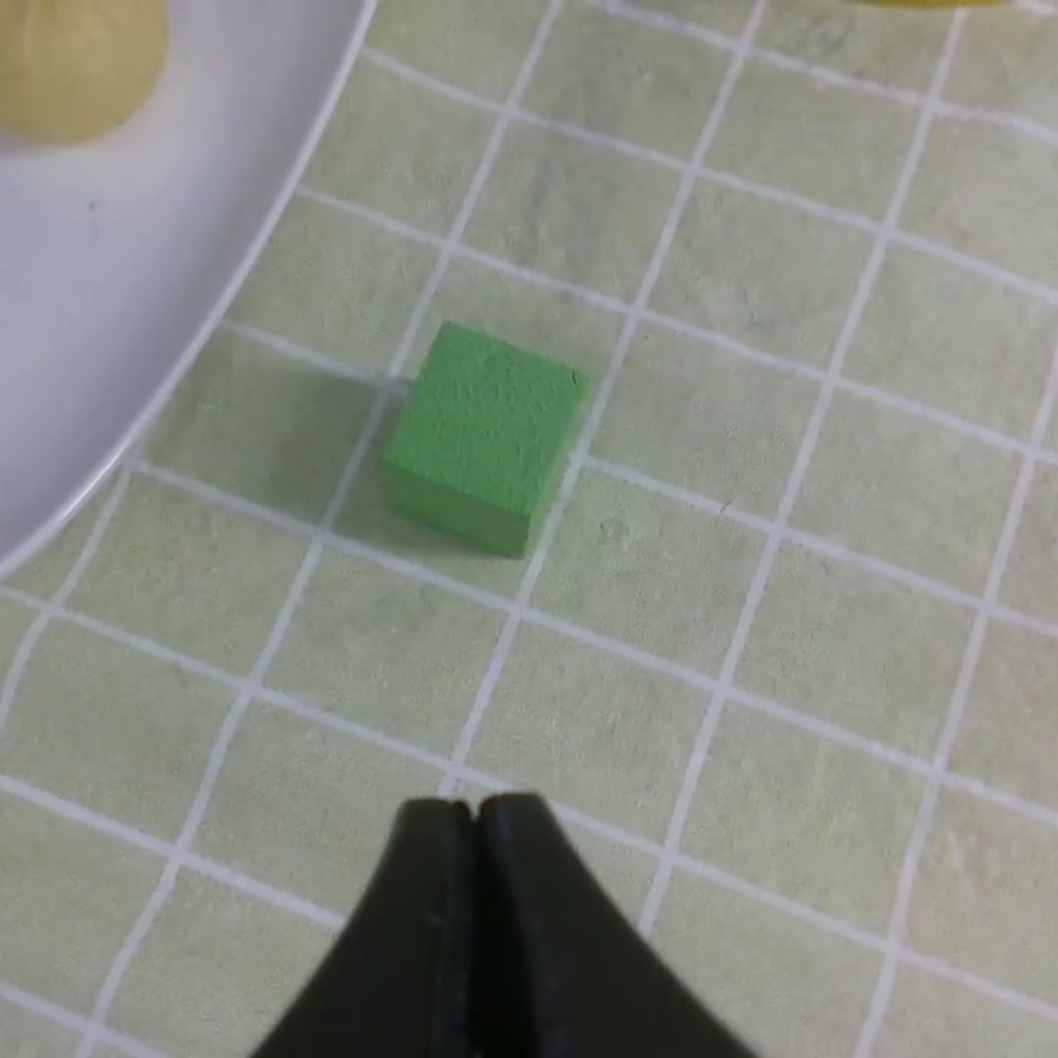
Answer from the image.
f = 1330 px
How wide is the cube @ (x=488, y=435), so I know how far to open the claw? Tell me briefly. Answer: For the cube @ (x=488, y=435), the width is 36 millimetres.
